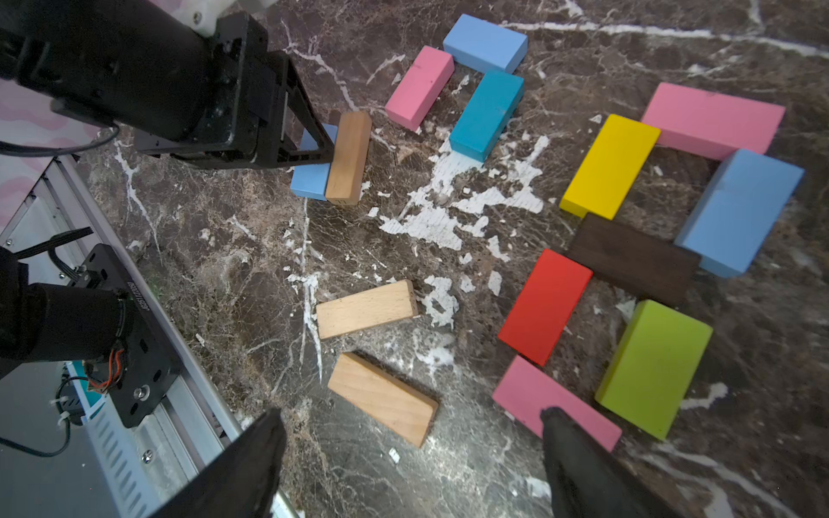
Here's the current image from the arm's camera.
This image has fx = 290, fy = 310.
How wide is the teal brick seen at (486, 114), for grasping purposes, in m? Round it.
0.03 m
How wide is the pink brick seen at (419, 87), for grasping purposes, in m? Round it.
0.03 m
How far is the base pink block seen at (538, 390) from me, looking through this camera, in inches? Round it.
7 in
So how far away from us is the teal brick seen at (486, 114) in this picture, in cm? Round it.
21 cm
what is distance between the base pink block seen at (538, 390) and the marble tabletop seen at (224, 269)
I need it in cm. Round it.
28 cm
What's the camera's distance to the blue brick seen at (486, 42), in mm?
226 mm
